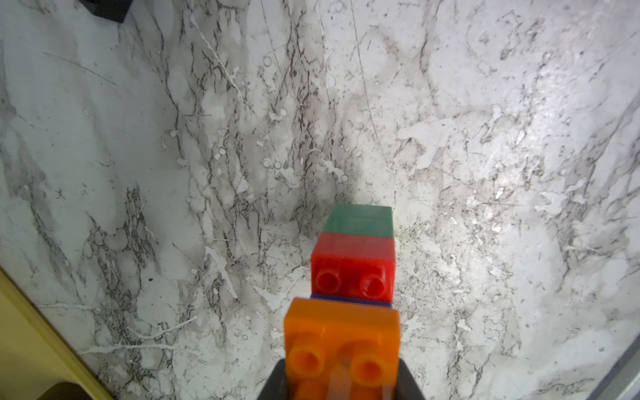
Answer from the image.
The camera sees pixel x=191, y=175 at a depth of 7.3 in.
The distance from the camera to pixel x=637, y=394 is 7.4 in.
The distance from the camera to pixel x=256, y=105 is 6.5 in.
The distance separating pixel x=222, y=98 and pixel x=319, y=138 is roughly 2.3 in.
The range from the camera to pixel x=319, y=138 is 6.5 in.
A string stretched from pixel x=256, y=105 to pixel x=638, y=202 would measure 8.8 in.
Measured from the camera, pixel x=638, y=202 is 5.9 in away.
